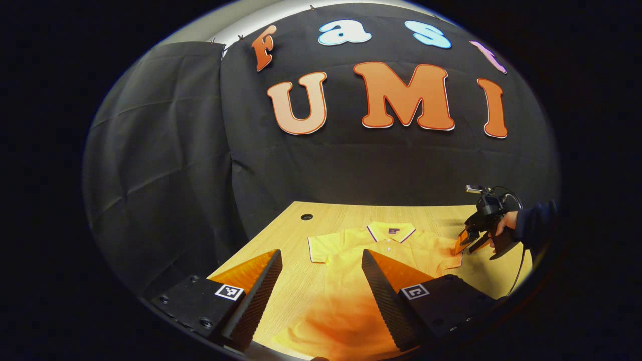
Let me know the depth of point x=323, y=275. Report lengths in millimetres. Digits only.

393

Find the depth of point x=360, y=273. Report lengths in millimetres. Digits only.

372

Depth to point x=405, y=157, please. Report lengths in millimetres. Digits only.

594

